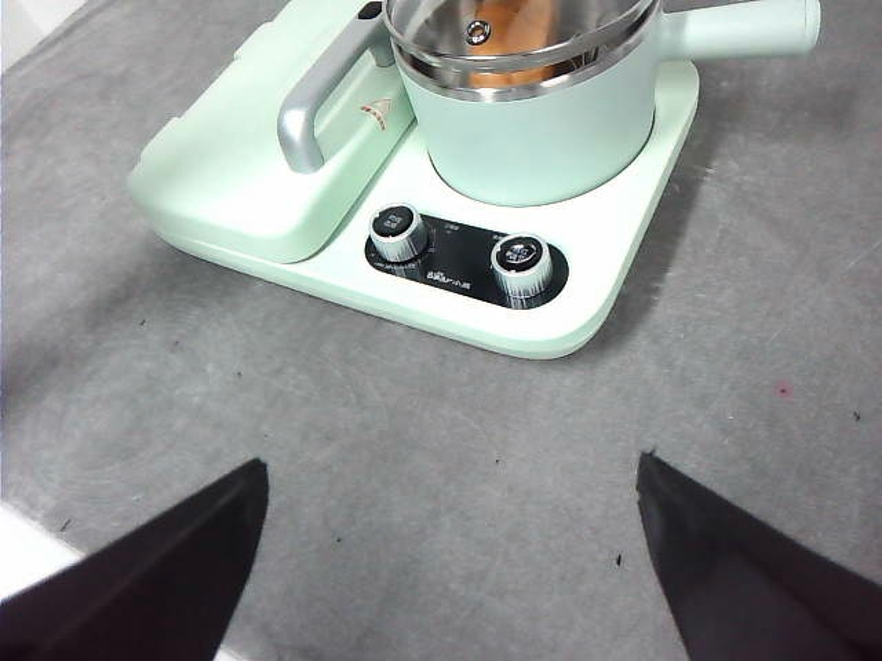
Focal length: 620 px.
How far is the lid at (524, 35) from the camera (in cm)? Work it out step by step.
True size ~ 12.3 cm
Endpoints: (393, 35), (619, 35)
Apparent size = 619 - 393 = 226 px
Distance = focal length * true size / apparent size = 620 * 12.3 / 226 = 33.7 cm
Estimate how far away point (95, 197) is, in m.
0.588
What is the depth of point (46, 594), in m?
0.076
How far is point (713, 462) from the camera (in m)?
0.335
